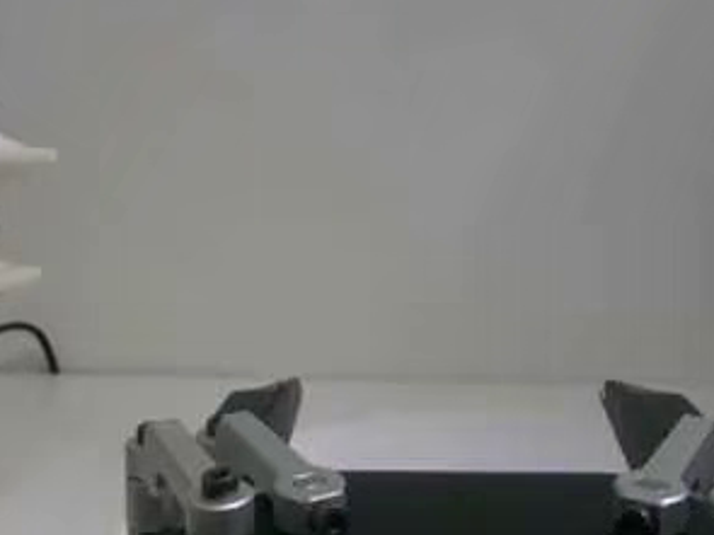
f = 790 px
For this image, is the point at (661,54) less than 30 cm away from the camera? no
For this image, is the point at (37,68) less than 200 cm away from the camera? yes
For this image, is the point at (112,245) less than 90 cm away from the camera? yes
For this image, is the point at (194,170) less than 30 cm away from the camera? no
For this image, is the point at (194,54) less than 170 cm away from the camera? yes
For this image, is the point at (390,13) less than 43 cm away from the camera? no
